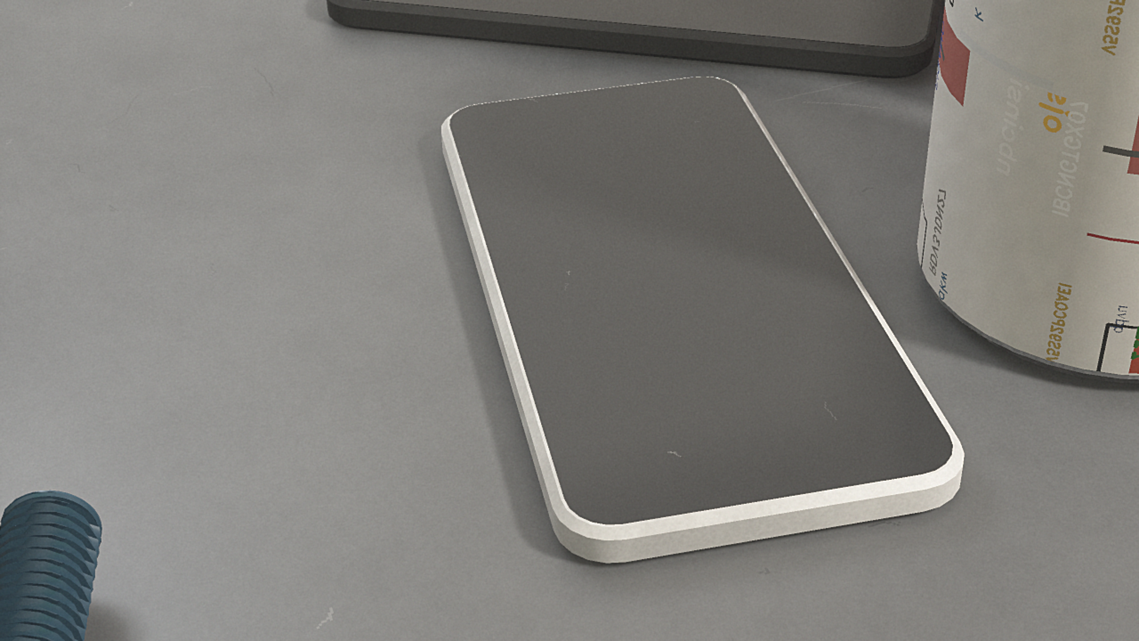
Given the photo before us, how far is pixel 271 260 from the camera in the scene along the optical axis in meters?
0.34

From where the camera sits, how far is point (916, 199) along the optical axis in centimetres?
35.6

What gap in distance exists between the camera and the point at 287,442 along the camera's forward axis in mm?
297

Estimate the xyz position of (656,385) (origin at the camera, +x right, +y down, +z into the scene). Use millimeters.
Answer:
(15, 11, 294)

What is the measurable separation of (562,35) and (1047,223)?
0.16 metres

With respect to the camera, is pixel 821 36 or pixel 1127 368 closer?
pixel 1127 368

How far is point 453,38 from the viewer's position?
0.42 metres

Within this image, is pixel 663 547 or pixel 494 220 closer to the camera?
pixel 663 547

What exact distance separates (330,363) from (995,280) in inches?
4.91

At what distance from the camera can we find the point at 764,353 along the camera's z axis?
300 millimetres

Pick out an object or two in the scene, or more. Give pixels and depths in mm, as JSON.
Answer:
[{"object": "phone", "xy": [684, 326], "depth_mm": 308}]

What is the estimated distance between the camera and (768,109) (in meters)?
0.39

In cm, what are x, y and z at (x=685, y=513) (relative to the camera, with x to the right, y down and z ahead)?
(1.9, 3.1, 26.7)

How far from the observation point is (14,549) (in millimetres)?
250

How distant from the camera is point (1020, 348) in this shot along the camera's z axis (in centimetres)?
30.4

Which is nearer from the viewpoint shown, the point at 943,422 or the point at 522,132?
the point at 943,422

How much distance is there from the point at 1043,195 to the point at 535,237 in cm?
10.1

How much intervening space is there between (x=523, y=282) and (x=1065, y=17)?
0.11 metres
